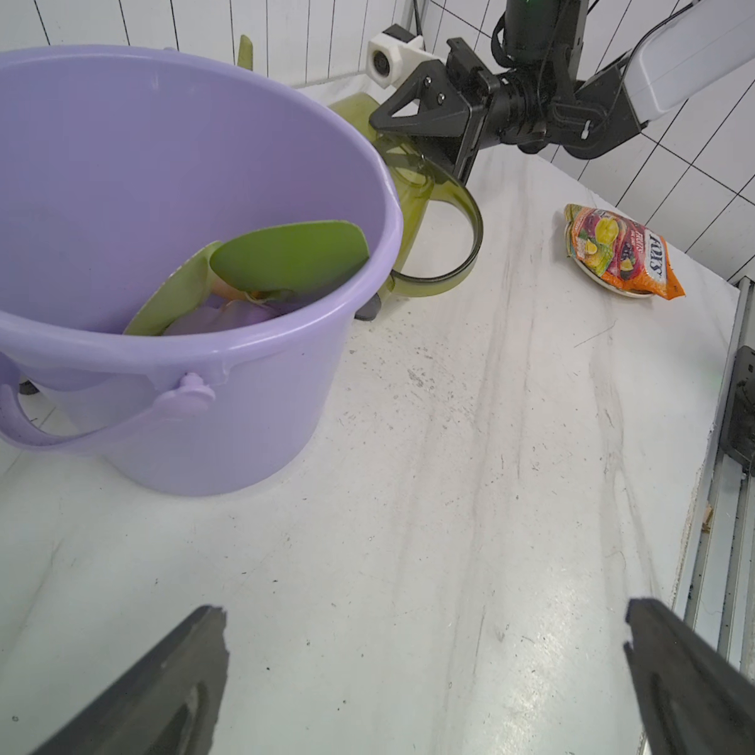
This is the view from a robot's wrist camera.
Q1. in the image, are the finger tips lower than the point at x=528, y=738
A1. no

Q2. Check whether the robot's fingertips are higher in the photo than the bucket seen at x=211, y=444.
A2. no

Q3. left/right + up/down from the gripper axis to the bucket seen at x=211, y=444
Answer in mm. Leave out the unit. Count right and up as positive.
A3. -100, -36

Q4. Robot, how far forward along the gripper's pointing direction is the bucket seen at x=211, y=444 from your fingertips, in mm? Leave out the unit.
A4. 115

